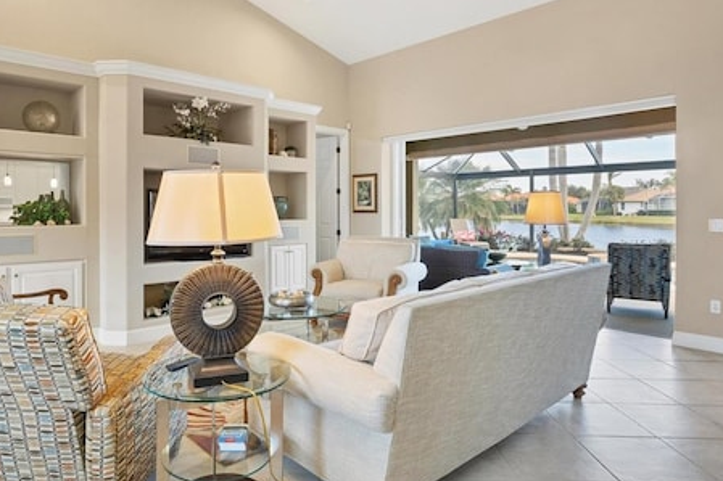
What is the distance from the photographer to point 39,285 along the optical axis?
4046 mm

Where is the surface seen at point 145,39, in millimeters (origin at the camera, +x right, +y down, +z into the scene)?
(-2366, -2208, 4899)

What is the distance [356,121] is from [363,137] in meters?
0.28

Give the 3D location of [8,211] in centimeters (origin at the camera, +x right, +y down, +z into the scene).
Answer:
(-328, -27, 409)

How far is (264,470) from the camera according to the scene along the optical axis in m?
2.38

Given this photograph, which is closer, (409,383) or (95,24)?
(409,383)

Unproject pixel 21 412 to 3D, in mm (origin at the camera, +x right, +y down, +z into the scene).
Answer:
(-1198, 607, 1597)

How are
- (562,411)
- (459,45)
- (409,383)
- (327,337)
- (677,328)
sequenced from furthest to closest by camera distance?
(459,45), (677,328), (327,337), (562,411), (409,383)

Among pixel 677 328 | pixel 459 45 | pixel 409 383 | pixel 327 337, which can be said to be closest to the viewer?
pixel 409 383

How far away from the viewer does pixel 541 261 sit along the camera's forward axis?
17.3 feet

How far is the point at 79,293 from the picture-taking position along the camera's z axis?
4.31m

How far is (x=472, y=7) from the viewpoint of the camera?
18.2ft

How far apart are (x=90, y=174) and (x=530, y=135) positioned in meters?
6.20

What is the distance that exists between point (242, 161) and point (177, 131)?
30.2 inches

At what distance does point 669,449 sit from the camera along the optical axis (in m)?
2.81

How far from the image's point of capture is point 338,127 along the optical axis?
285 inches

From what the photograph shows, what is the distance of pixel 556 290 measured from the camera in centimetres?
263

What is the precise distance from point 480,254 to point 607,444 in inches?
138

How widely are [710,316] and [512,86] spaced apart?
115 inches

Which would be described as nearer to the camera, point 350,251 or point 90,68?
point 90,68

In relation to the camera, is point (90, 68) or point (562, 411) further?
point (90, 68)

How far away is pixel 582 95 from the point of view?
521cm

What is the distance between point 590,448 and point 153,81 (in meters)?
4.47
